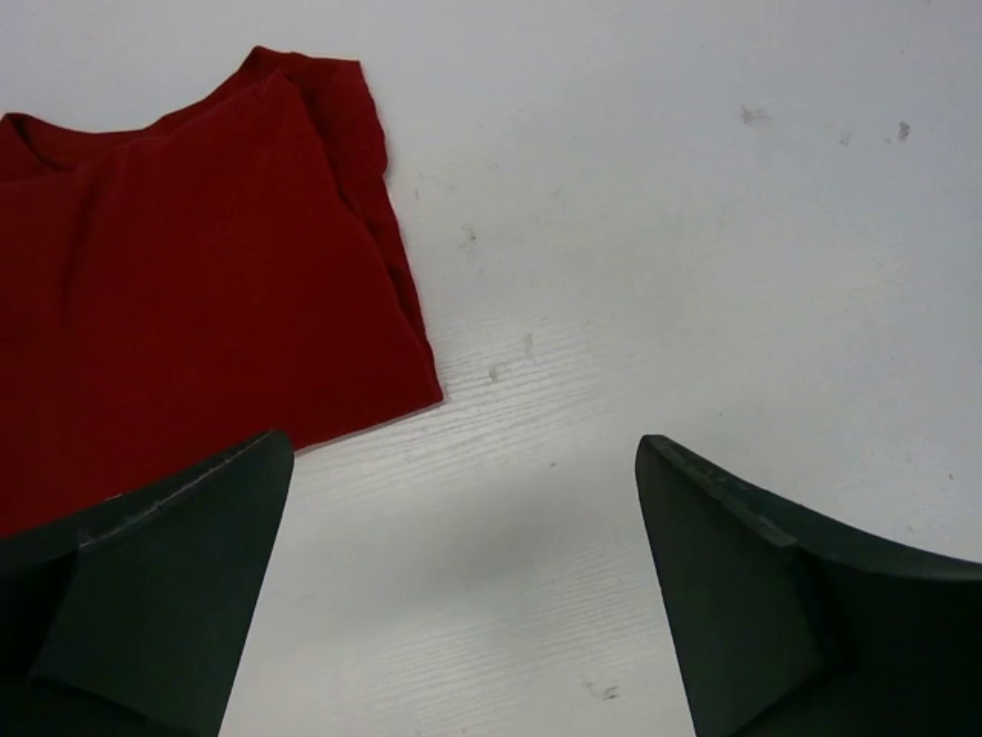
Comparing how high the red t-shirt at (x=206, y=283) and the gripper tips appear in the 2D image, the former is higher.
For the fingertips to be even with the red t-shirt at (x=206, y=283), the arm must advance 0.166 m.
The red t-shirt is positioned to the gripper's left.
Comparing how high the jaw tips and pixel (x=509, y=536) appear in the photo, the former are higher.
